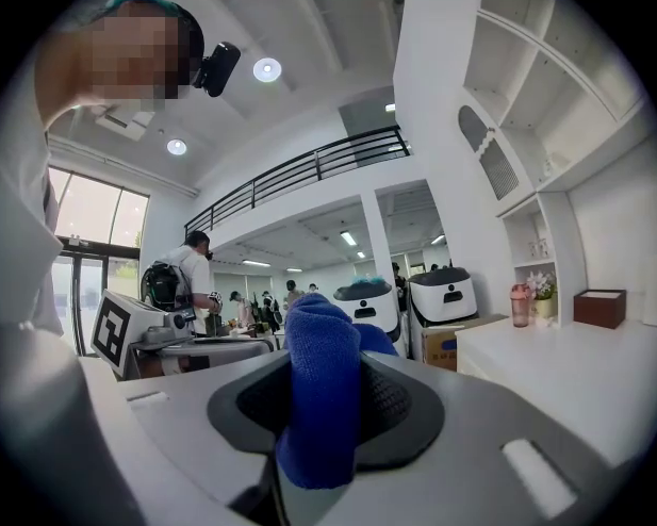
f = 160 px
Operator: Which has the larger depth value, the spot at pixel (266, 225) or the spot at pixel (252, 188)?
Robot: the spot at pixel (252, 188)
Operator: I'd like to know the distance between the spot at pixel (351, 157) and the spot at pixel (339, 358). Answer in feet.
Robot: 10 feet
Operator: How far does the spot at pixel (282, 283) sit from the spot at pixel (253, 142), in feet?
Robot: 16 feet
Operator: What's the distance from my viewpoint to the spot at pixel (253, 142), in feet?
Robot: 11 feet
Operator: Is the spot at pixel (339, 358) less than 0.1 feet out from the lens?
Robot: no
